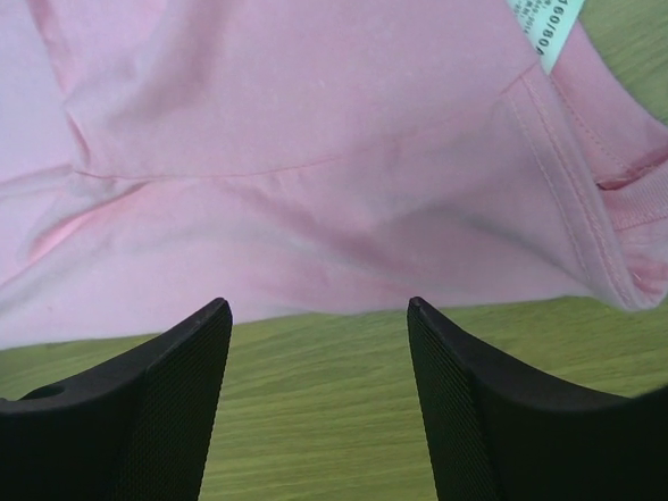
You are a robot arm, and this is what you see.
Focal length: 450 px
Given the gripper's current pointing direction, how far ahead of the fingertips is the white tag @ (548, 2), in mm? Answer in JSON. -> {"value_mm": 69}
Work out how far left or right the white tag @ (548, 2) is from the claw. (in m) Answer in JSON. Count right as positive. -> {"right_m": 0.074}
